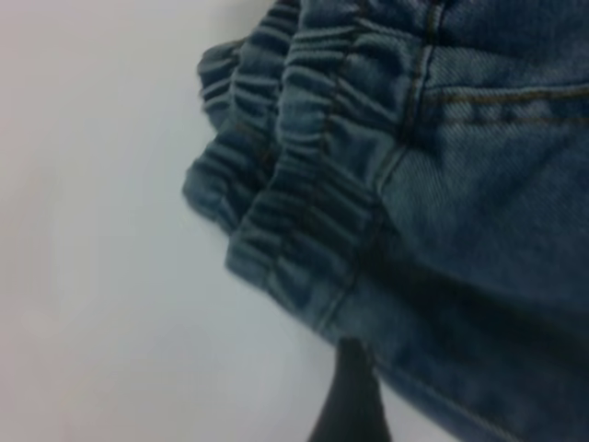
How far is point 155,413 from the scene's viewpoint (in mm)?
321

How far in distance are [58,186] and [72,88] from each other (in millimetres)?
56

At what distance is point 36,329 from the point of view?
361 mm

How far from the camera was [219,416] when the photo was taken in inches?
11.54

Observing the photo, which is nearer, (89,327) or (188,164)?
(188,164)

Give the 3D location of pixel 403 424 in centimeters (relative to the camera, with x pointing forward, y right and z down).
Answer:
(23.5, 4.8, 8.3)

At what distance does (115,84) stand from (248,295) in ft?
0.387

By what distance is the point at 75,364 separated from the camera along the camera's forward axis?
349mm

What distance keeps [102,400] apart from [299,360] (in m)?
0.158

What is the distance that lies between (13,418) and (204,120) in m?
0.304

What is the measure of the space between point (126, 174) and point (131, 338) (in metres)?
0.095

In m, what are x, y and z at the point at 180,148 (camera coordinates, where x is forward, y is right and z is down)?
(0.256, -0.049, -0.035)

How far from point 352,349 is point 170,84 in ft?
0.564

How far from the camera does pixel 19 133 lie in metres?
0.315

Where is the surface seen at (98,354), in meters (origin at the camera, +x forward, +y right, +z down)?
(0.334, -0.113, 0.077)

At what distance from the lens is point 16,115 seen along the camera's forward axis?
1.027 ft

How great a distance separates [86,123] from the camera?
28.4 centimetres

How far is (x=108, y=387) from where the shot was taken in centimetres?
33.8

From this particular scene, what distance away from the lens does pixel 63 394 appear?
367 mm

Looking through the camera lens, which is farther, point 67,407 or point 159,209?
point 67,407
